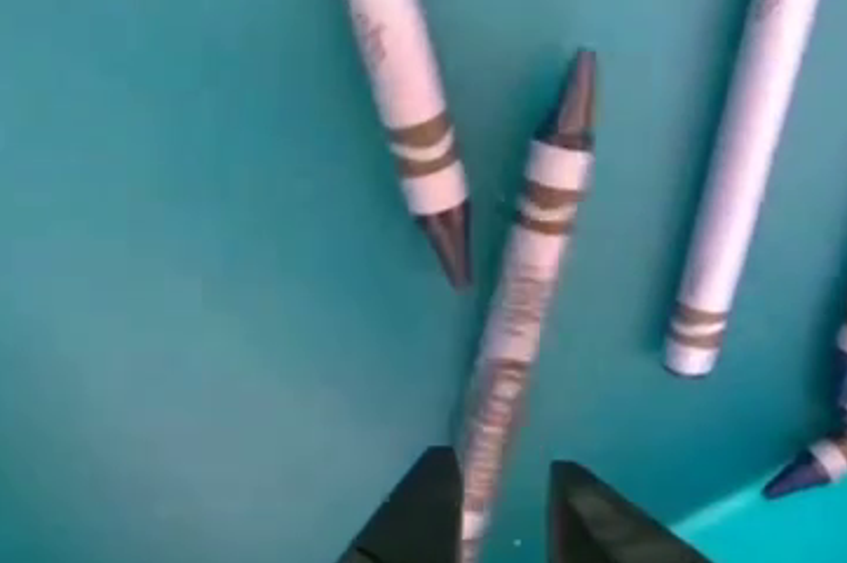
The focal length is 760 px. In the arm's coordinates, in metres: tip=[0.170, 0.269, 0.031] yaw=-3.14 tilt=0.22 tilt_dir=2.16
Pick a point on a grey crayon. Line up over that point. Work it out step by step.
Grey crayon: at (517, 317)
Where the gripper would land: (488, 433)
Gap right in the image ≈ 0.004 m
Gap up in the image ≈ 0.021 m
Image right, in the arm's axes = (cos(yaw), sin(yaw)) = (cos(-3.14), sin(-3.14)) = (-1.000, -0.002)
Image up, in the arm's axes = (-sin(yaw), cos(yaw)) = (0.002, -1.000)
Move = gap right · image right + gap up · image up = 0.004 · (-1.000, -0.002) + 0.021 · (0.002, -1.000) = (-0.004, -0.021) m
Target = tip + move = (0.170, 0.269) + (-0.004, -0.021) = (0.166, 0.248) m
Length of the move = √((-0.004)² + (-0.021)²) = 0.021 m
Lined up before the move (within 0.02 m)? 0.021 ≥ 0.02, so no
